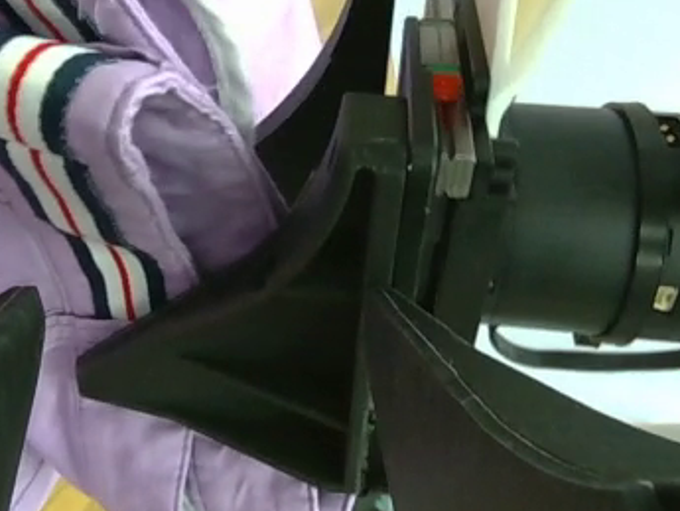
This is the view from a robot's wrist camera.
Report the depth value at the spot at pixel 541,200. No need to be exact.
About 18 centimeters
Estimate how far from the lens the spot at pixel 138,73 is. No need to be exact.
About 15 centimeters
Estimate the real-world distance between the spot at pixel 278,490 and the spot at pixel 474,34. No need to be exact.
About 13 centimeters
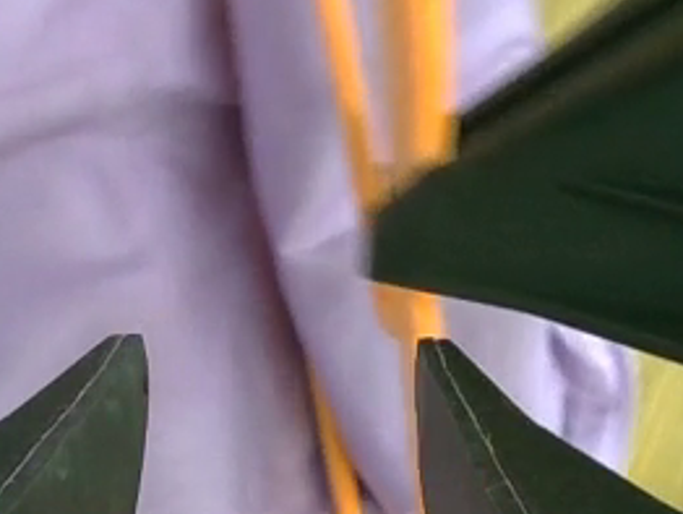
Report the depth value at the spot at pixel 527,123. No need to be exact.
About 16 centimeters
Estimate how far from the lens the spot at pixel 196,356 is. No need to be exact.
About 24 centimeters
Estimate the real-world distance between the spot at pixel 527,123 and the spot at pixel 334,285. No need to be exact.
About 10 centimeters
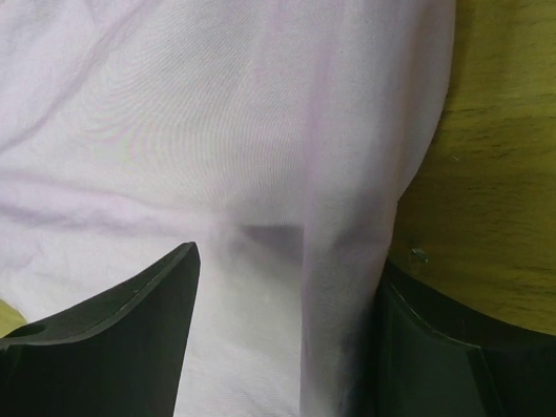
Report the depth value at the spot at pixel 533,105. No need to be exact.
About 10 centimeters
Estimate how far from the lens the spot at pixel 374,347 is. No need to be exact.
About 11 centimeters
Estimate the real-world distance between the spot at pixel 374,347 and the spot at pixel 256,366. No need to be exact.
About 8 centimeters
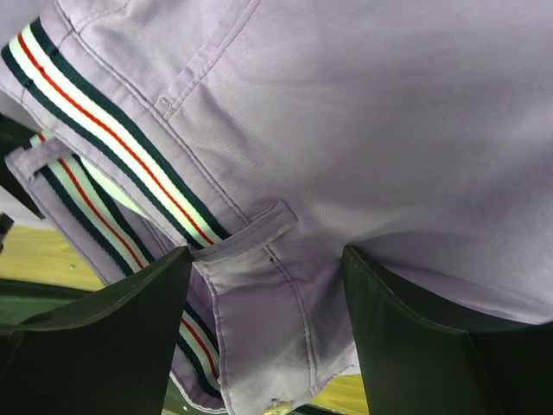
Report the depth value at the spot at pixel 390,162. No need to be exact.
About 13 centimeters
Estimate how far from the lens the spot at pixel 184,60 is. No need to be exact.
About 13 centimeters
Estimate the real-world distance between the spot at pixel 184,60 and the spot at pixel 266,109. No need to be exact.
About 4 centimeters
